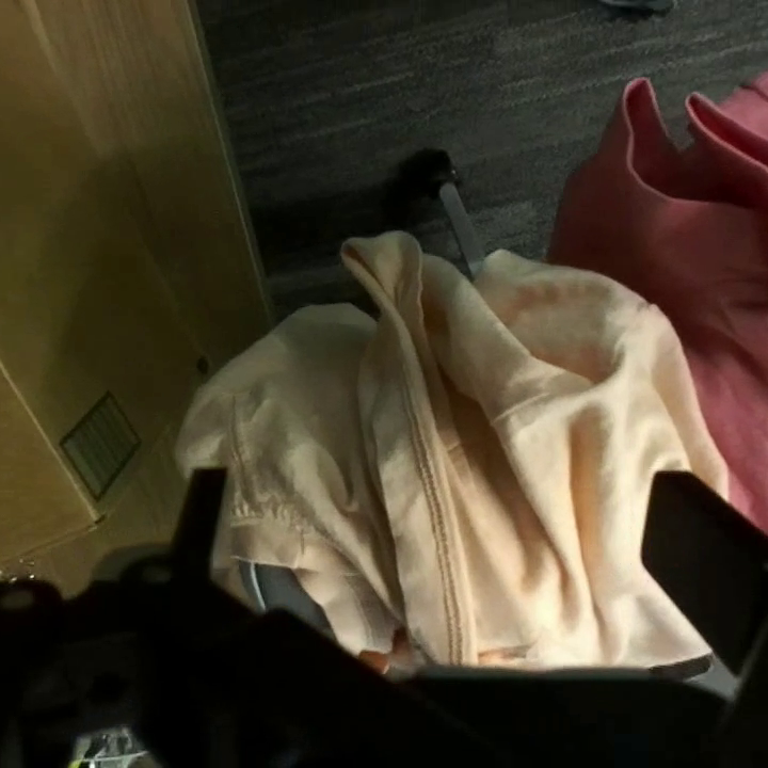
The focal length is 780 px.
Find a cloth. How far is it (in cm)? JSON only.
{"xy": [444, 438], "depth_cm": 26.9}
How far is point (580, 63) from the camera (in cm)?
119.2
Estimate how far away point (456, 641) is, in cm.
25.9
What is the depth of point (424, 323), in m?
0.31
